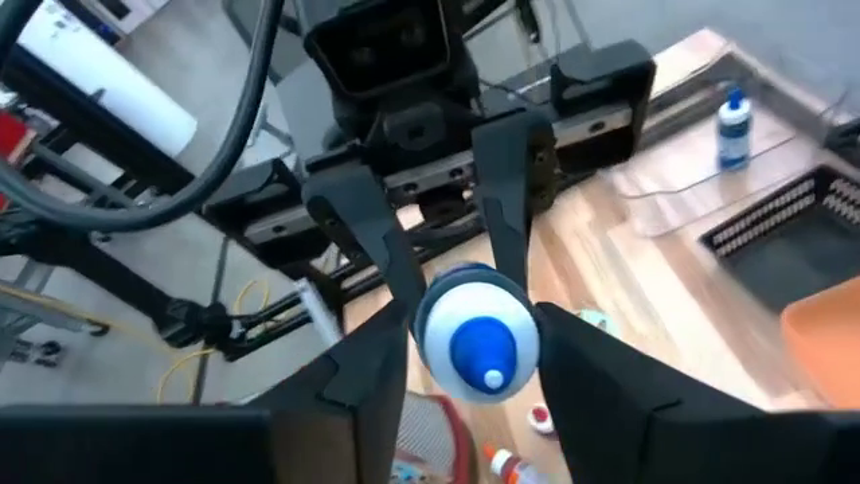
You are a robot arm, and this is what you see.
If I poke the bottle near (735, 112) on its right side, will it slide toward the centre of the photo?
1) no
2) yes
2
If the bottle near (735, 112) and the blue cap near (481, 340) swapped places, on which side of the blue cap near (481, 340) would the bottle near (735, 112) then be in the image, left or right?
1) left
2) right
1
